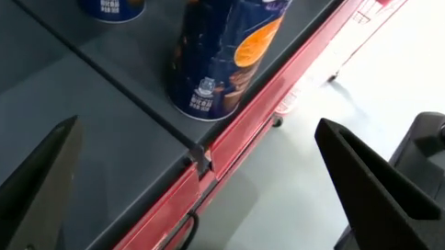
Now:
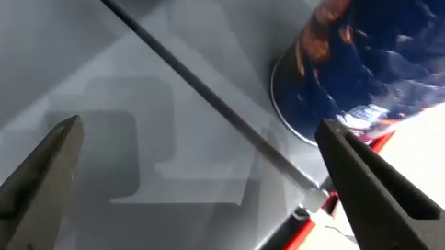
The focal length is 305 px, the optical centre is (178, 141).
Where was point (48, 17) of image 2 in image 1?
[13, 43]
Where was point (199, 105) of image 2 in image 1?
[119, 98]
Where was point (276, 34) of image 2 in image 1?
[171, 58]
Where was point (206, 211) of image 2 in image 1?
[122, 161]
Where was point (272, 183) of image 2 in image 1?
[169, 146]
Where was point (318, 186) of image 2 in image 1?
[197, 143]
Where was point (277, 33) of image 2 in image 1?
[172, 58]
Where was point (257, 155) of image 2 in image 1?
[158, 128]
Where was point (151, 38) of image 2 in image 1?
[87, 58]
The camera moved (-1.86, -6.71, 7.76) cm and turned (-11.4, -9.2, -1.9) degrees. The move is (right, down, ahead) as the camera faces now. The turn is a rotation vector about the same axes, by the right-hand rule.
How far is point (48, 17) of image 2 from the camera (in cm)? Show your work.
Match in image 1: (13, 43)
Lens distortion: small
With the camera's turn undone = (13, 43) rotated by (11.4, 9.2, 1.9) degrees = (65, -24)
Disparity in y = -24 - 17 = -41 px
Pixels from centre = -24 - 141 = -165 px
Depth = (focal length * move down - pixels from centre * move ahead) / disparity = (305 * (-6.71) - (-165) * 7.76) / (-41) = (-2046.55 - (-1280.4)) / (-41) = -766.15 / (-41) = 18.7 cm
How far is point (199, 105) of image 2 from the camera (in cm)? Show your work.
Match in image 1: (119, 98)
Lens distortion: small
With the camera's turn undone = (119, 98) rotated by (11.4, 9.2, 1.9) degrees = (170, 34)
Disparity in y = 34 - 105 = -71 px
Pixels from centre = 34 - 141 = -107 px
Depth = (focal length * move down - pixels from centre * move ahead) / disparity = (305 * (-6.71) - (-107) * 7.76) / (-71) = (-2046.55 - (-830.32)) / (-71) = -1216.23 / (-71) = 17.1 cm
